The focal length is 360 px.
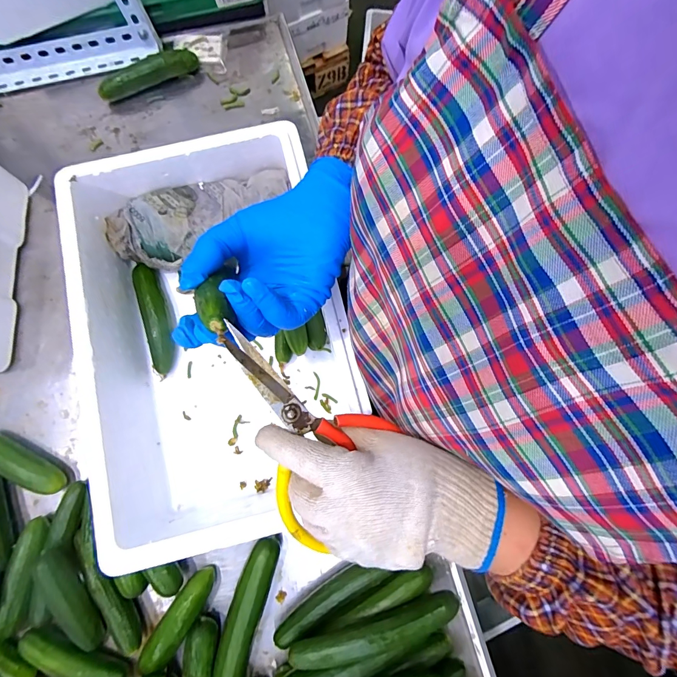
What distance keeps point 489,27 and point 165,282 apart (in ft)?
1.458

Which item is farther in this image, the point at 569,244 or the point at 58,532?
the point at 58,532

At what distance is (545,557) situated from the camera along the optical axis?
22.2 cm

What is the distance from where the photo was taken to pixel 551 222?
0.152 meters

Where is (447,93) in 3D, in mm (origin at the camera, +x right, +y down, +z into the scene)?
(53, -119, 172)

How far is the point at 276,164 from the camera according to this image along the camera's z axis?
435 millimetres

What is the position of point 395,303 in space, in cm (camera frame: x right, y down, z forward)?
(3.7, -2.3, 22.8)

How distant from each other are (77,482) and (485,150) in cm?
52.8

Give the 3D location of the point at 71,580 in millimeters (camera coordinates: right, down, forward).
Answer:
(-286, 259, 380)

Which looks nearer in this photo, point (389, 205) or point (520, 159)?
point (520, 159)

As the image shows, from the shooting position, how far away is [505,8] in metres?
0.143

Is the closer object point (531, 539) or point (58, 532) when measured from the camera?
point (531, 539)

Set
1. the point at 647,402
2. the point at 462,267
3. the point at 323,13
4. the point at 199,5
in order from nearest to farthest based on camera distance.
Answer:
1. the point at 647,402
2. the point at 462,267
3. the point at 199,5
4. the point at 323,13

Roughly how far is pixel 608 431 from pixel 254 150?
418 mm

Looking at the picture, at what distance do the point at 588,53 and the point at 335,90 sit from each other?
4.966 ft

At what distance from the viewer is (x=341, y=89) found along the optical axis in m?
1.406

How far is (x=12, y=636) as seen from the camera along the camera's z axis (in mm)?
391

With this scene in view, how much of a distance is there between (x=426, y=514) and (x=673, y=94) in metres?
0.216

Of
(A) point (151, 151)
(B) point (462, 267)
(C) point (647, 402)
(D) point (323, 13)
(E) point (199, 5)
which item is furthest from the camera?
(D) point (323, 13)

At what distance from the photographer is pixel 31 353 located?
0.468m

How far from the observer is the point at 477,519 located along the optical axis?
0.221 metres

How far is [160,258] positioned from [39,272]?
0.201 meters

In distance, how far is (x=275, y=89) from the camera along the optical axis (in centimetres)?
54.1
